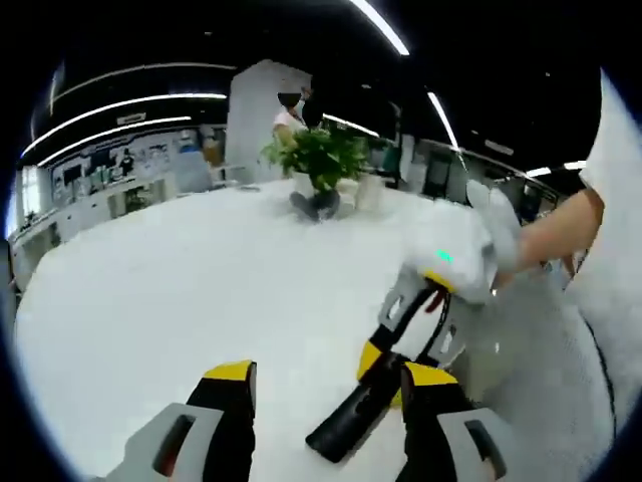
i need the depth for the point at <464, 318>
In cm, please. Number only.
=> 16.2
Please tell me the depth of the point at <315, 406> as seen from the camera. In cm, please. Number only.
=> 18.4
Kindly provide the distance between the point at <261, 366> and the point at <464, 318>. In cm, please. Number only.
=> 22.7
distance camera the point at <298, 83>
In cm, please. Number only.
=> 173.4
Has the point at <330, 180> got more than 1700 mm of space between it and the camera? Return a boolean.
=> False
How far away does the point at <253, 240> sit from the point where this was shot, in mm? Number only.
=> 507
